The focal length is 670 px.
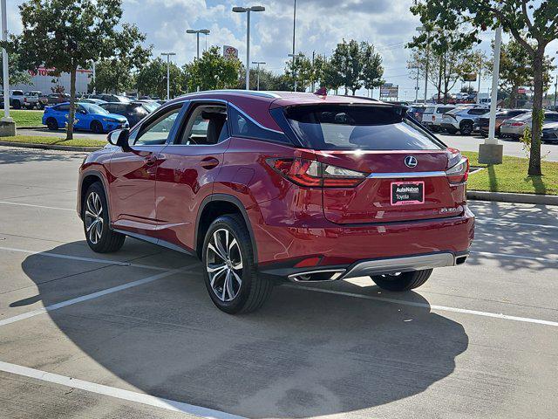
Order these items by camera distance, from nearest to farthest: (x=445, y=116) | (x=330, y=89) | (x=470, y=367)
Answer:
(x=470, y=367) → (x=445, y=116) → (x=330, y=89)

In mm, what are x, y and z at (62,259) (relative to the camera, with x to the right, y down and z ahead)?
(-2406, 557, 7484)

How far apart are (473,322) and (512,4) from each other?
11.7m

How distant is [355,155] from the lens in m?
5.02

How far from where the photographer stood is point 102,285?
646 cm

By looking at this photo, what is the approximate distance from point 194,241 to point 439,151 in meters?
2.25

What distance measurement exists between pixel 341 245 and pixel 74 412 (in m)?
2.15

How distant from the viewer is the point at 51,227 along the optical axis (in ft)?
30.7

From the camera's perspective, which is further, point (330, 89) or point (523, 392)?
point (330, 89)

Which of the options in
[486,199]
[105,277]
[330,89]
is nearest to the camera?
[105,277]

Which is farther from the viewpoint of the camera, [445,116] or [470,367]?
[445,116]

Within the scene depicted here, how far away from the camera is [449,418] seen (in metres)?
3.79

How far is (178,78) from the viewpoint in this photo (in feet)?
259

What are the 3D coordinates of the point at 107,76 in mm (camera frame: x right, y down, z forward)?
(-18110, -14055, 71250)

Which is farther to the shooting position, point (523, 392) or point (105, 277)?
point (105, 277)

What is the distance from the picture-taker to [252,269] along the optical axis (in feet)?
17.3

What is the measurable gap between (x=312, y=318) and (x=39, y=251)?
3.81m

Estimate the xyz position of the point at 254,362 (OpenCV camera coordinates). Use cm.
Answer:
(-17, 103, 455)

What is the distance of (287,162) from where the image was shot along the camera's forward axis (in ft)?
16.4

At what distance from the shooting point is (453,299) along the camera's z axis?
625 centimetres

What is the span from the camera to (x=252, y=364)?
4516 mm

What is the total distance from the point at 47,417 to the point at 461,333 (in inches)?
124

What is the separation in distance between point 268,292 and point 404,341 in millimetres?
1136
